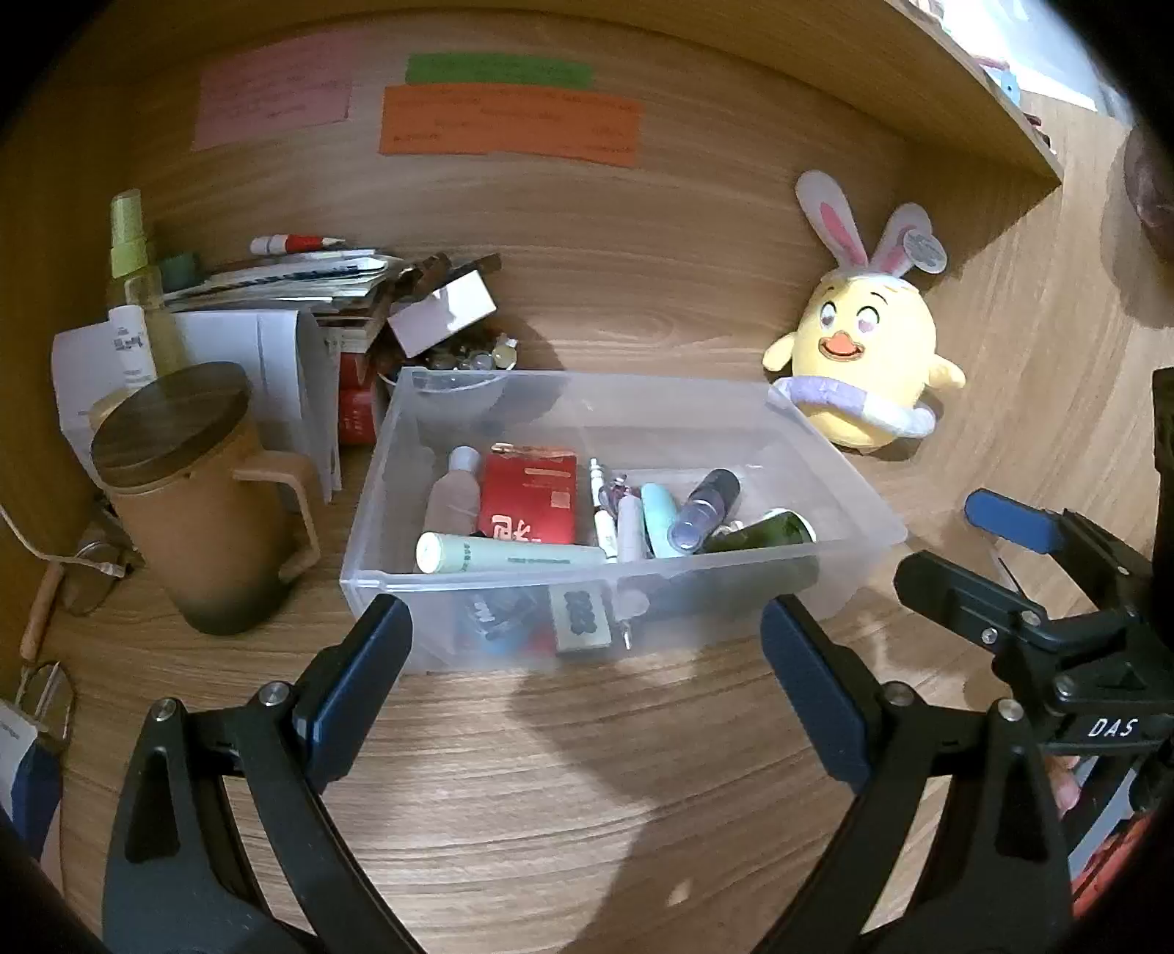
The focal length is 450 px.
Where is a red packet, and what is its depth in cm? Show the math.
Position in the image: (529, 499)
Edge pixels: (480, 490), (577, 497)
Span in the image = √((577 − 480)² + (497 − 490)²) = 97 px
Real span ≈ 5.6 cm
Distance from the camera = focal length × real span / span in the image = 450 × 5.6 / 97 = 26.0 cm
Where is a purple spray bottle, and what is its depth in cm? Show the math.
Position in the image: (705, 505)
Edge pixels: (687, 496), (722, 525)
Span in the image = √((722 − 687)² + (525 − 496)²) = 45 px
Real span ≈ 2.5 cm
Distance from the camera = focal length × real span / span in the image = 450 × 2.5 / 45 = 25.0 cm
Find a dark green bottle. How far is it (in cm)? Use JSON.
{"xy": [764, 533], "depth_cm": 21.2}
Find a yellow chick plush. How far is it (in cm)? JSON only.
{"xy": [866, 352], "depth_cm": 33.0}
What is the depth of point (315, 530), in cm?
16.8
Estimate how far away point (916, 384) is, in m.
0.322
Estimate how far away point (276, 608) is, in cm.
19.1
